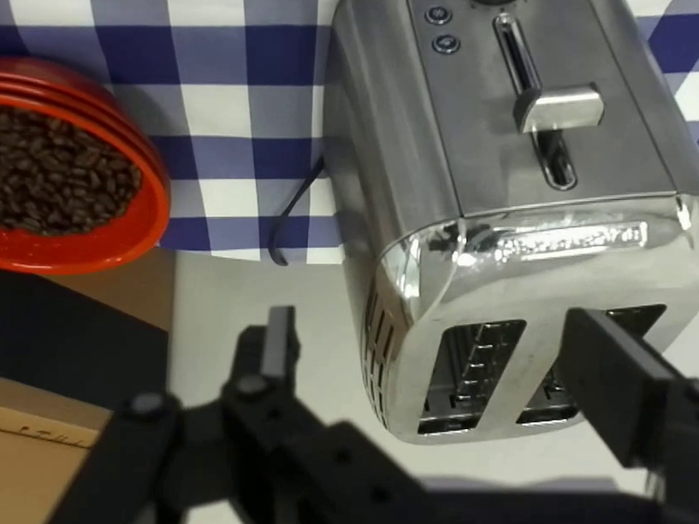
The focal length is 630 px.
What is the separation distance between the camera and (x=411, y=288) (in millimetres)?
252

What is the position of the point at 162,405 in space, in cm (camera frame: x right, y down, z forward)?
(-3.3, 2.5, 10.9)

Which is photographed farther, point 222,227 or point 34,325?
point 34,325

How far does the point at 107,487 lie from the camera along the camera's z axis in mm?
89

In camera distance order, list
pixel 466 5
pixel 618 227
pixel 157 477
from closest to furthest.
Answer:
pixel 157 477 < pixel 618 227 < pixel 466 5

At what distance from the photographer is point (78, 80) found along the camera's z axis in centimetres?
33.1

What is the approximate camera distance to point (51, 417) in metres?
0.68

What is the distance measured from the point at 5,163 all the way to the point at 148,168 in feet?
0.33

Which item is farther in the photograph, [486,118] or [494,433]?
[494,433]

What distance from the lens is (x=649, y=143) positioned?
0.26 metres

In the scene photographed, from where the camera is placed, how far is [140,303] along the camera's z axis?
82.3 centimetres

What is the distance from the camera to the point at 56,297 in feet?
2.45

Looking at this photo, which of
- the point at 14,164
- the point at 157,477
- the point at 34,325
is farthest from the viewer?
the point at 34,325

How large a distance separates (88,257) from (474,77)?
0.28 m

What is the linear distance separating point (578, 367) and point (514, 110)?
0.12 meters

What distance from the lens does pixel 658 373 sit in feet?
0.44

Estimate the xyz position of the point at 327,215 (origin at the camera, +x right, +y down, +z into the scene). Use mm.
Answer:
(-18, -36, 496)

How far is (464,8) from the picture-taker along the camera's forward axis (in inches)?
11.66

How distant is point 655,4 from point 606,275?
0.22m

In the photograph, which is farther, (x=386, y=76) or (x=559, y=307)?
(x=386, y=76)

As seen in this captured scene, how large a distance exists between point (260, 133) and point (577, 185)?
23.3 centimetres

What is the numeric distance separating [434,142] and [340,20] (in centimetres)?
11.5

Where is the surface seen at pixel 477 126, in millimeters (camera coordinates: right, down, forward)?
(52, -56, 263)
